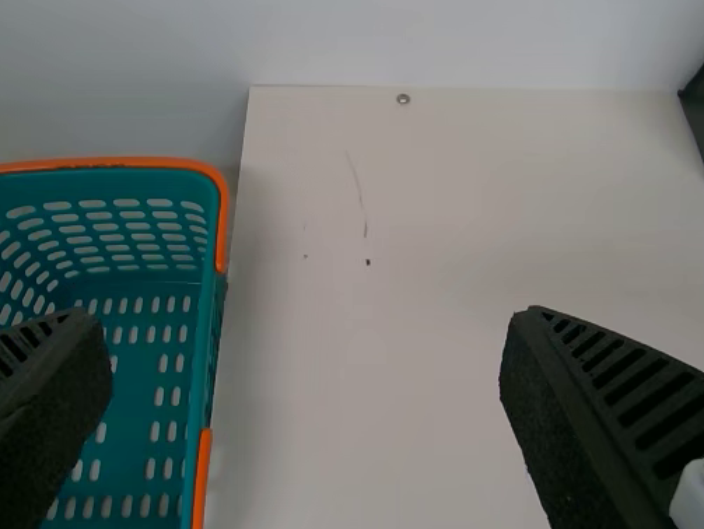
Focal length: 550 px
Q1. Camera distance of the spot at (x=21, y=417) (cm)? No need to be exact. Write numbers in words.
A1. Eight centimetres

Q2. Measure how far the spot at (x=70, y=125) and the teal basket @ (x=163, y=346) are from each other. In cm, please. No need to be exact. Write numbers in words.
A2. Thirty centimetres

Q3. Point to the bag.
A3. No bag visible

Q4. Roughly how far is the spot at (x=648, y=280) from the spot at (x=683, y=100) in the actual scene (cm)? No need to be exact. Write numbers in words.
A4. Twenty-four centimetres

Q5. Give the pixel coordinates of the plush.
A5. Not visible

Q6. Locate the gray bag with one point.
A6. No gray bag in view

